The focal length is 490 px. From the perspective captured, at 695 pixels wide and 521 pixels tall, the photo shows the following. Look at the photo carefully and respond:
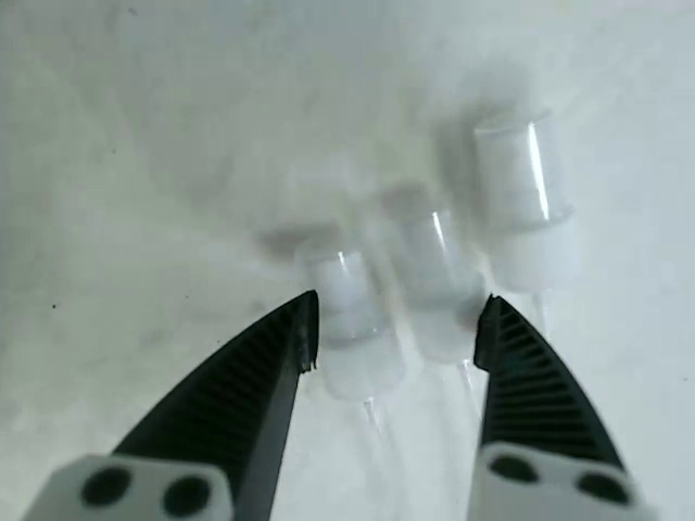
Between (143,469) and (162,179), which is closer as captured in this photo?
(143,469)

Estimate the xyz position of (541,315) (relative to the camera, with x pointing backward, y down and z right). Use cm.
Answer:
(-15.7, 1.7, 5.9)

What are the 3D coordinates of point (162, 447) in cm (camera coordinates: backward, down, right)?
(-8.5, 3.2, -3.3)

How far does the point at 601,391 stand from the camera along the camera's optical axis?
0.553ft

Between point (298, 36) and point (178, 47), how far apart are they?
3.0cm

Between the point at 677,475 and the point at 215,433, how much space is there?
0.602ft

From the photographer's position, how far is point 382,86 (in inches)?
4.99

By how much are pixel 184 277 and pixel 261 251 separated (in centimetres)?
2.4

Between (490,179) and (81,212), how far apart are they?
0.114 metres

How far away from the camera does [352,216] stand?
0.142 m

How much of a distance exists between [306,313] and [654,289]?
11.1cm

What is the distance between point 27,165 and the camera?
130mm

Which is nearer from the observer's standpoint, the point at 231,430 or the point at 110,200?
the point at 231,430

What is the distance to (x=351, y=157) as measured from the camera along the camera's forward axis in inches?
5.32

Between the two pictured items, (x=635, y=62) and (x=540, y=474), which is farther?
(x=635, y=62)

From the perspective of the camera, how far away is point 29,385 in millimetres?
153

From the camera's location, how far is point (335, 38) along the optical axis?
0.401 ft

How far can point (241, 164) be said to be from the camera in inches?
5.30

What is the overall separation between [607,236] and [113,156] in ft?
0.468

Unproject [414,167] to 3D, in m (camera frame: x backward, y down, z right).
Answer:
(-0.136, -0.026, 0.016)

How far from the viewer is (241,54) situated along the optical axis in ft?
0.410
